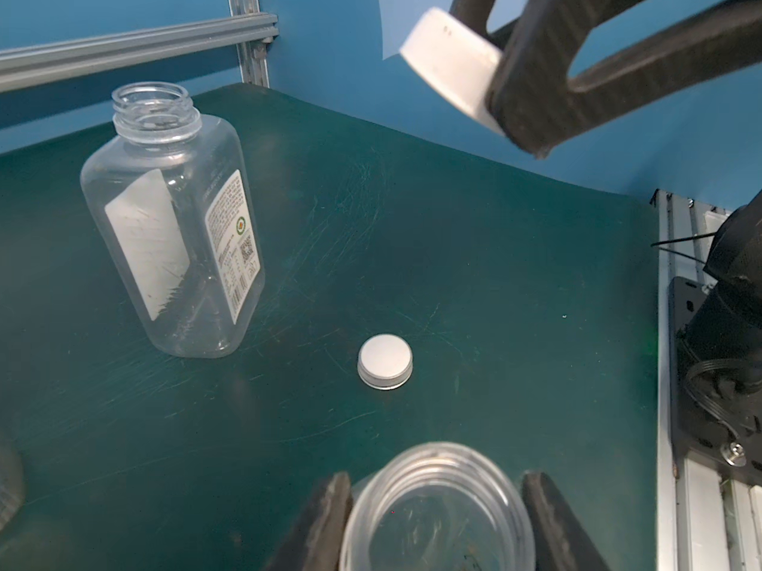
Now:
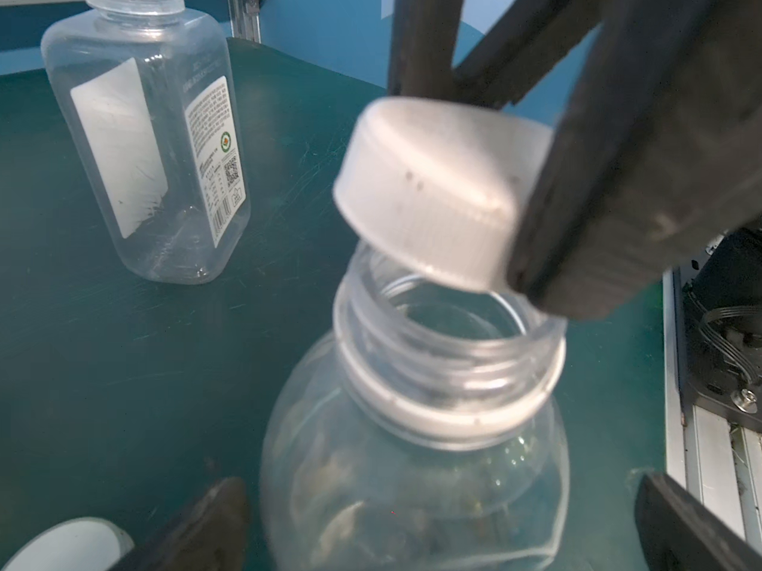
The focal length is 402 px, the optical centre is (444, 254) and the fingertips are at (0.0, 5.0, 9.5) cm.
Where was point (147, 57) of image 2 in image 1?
[172, 179]
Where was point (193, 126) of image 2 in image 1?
[212, 225]
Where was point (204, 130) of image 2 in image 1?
[221, 224]
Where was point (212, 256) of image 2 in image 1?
[231, 330]
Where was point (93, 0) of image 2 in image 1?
[123, 132]
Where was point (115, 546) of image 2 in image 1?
out of view
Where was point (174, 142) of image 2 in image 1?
[197, 247]
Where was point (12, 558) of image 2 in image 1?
out of view
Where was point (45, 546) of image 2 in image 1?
out of view
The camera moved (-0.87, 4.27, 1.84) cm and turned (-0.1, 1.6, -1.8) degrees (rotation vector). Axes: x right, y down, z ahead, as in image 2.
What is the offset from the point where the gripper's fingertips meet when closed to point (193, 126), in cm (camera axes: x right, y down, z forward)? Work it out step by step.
Match in image 1: (212, 225)
Lens distortion: small
Without the rotation = (212, 225) rotated by (0.1, -1.6, 1.8) degrees = (198, 216)
Parallax in y = 216 − 126 = 90 px
Pixels from centre = 216 − 254 = -38 px
Depth = (focal length × move down − pixels from centre × move ahead) / parallax = (402 × 4.27 − (-38) × 1.84) / 90 = (1716.54 − (-69.92)) / 90 = 1786.46 / 90 = 19.8 cm
Right of the camera ≈ -12.3 cm
Down from the camera ≈ -6.0 cm
From the fingertips = (right, down, depth) − fingertips = (-12.3, -6.0, 19.8) − (0.0, 5.0, 9.5) = (-12.3, -11.0, 10.3) cm
Between the fingers? no
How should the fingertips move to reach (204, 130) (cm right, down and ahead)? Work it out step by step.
Match in image 1: (221, 224)
Lens distortion: small
Without the rotation = (221, 224) rotated by (0.1, -1.6, 1.8) degrees = (207, 216)
Parallax in y = 216 − 130 = 86 px
Pixels from centre = 216 − 254 = -38 px
Depth = (focal length × move down − pixels from centre × move ahead) / parallax = (402 × 4.27 − (-38) × 1.84) / 86 = (1716.54 − (-69.92)) / 86 = 1786.46 / 86 = 20.8 cm
Right of the camera ≈ -12.4 cm
Down from the camera ≈ -6.0 cm
From the fingertips = (right, down, depth) − fingertips = (-12.4, -6.0, 20.8) − (0.0, 5.0, 9.5) = (-12.4, -11.0, 11.3) cm
Between the fingers? no
